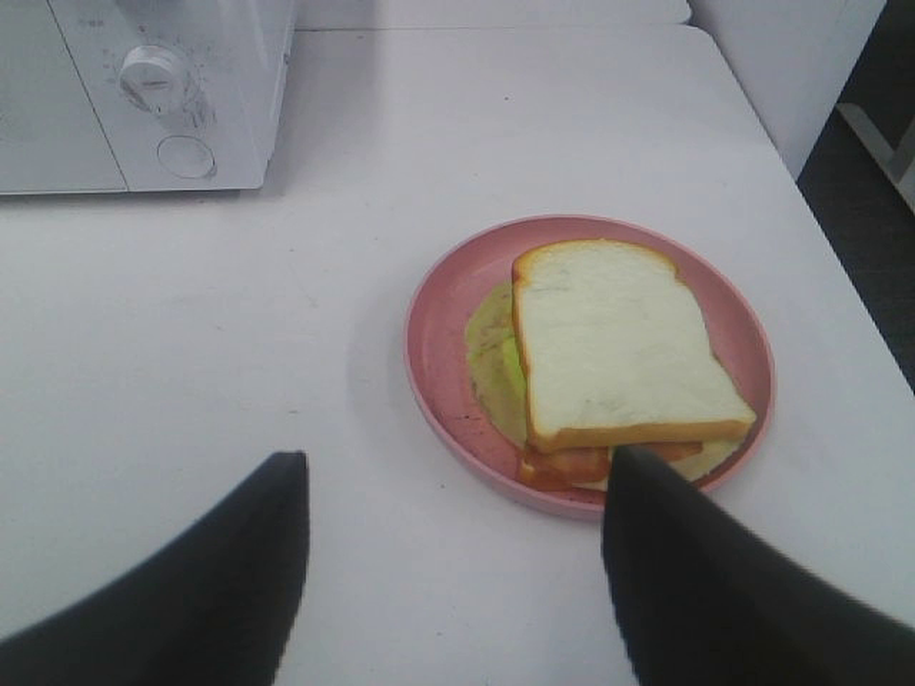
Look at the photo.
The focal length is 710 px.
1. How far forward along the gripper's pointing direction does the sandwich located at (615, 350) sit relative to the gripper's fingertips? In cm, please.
23.9 centimeters.
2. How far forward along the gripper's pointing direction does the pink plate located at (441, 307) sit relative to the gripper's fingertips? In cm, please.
31.4 centimeters.
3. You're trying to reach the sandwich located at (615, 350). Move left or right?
Right.
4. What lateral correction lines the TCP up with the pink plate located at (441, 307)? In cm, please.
Left 0.3 centimeters.
